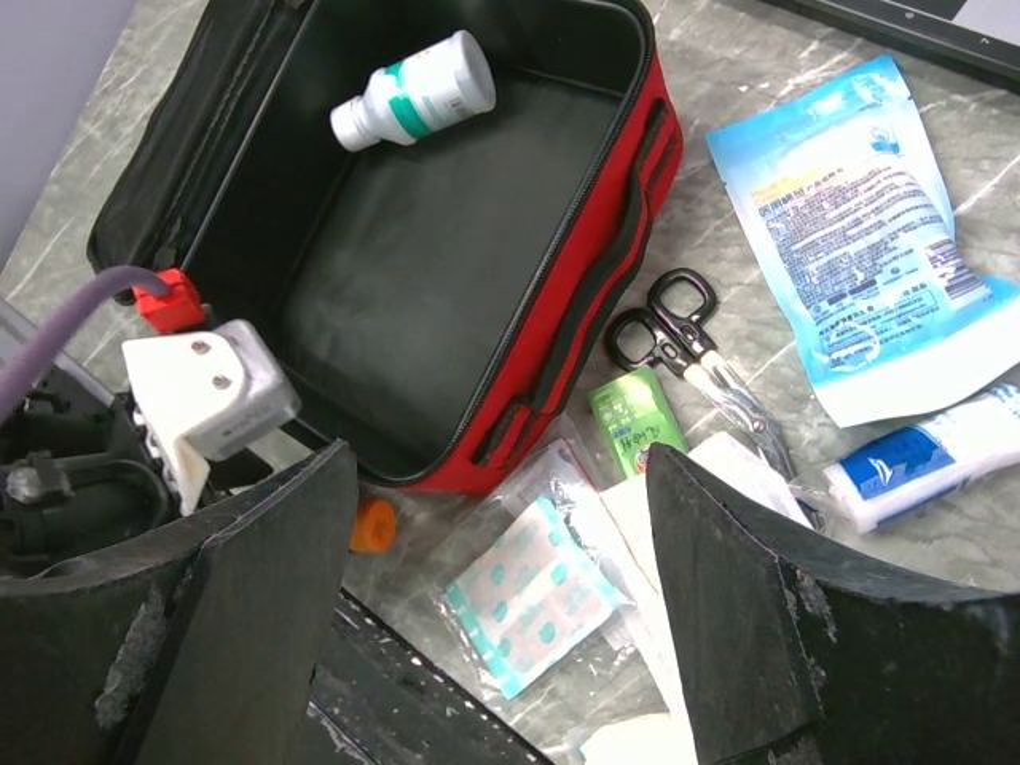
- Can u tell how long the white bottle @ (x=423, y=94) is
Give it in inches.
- It comes to about 4 inches.
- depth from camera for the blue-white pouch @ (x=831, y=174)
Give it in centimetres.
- Approximately 31 centimetres.
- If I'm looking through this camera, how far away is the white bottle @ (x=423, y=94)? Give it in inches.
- Maybe 14 inches.
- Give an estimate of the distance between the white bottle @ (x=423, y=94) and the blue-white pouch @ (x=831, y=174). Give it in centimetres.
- Looks like 23 centimetres.
